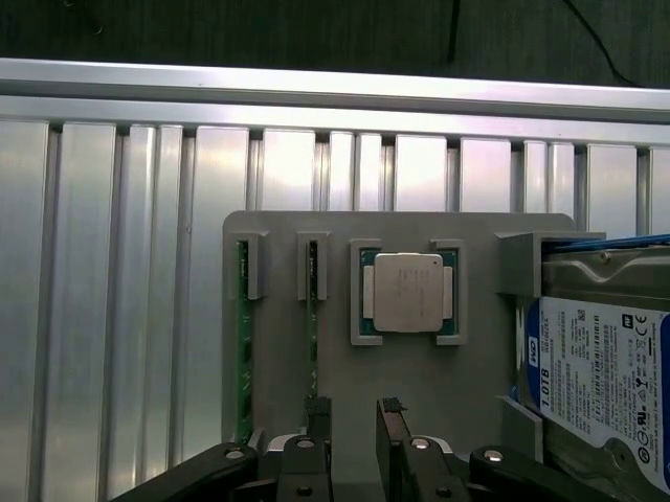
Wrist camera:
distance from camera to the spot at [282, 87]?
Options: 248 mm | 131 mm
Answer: 248 mm
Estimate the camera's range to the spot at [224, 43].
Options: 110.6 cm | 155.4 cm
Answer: 110.6 cm
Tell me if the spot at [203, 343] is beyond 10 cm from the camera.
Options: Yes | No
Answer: Yes
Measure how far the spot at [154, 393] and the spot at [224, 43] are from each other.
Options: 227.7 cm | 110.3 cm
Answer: 110.3 cm
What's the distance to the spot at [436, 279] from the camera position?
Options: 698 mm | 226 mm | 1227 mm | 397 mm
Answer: 226 mm
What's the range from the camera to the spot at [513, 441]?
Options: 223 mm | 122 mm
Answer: 223 mm
